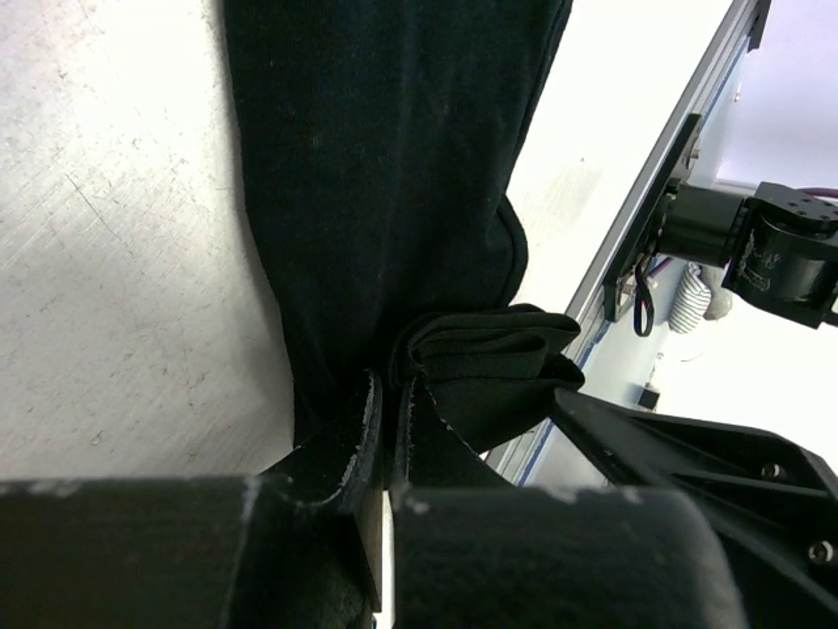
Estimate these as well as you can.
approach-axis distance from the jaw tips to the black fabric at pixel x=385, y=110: 4 centimeters
